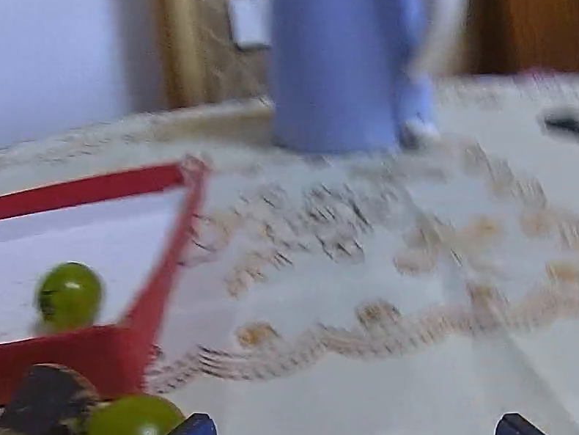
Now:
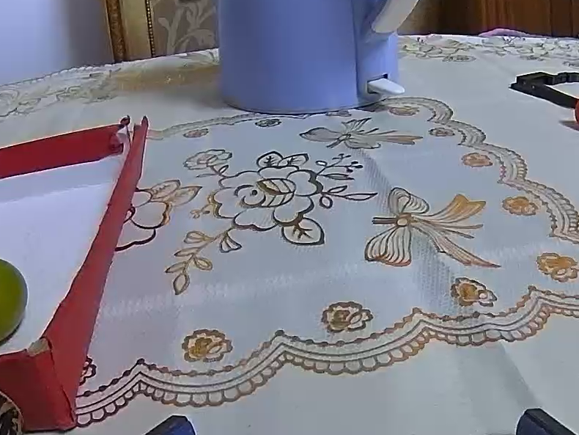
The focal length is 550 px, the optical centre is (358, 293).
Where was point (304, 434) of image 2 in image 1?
[336, 401]
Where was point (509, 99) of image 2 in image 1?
[534, 133]
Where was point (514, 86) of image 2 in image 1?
[540, 121]
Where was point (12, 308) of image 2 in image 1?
[92, 302]
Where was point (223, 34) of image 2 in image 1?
[273, 83]
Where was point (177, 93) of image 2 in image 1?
[233, 136]
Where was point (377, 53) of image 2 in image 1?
[412, 96]
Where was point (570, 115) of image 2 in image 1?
out of view
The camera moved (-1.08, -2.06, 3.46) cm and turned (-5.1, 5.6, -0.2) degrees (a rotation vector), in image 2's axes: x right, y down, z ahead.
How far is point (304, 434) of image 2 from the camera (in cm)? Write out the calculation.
In image 1: (336, 401)
Lens distortion: small
With the camera's turn undone = (336, 401) rotated by (5.1, -5.6, 0.2) degrees = (282, 351)
Parallax in y = 351 − 434 = -83 px
Pixels from centre = 351 − 293 = 58 px
Depth = (focal length × move down − pixels from centre × move ahead) ÷ parallax = (550 × (-2.06) − 58 × 3.46) ÷ (-83) = (-1133 − 200.68) ÷ (-83) = -1333.68 ÷ (-83) = 16.1 cm
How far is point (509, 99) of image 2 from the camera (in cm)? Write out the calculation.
In image 1: (534, 133)
Lens distortion: too large to triangulate
Depth by eye ≈ 41.5 cm
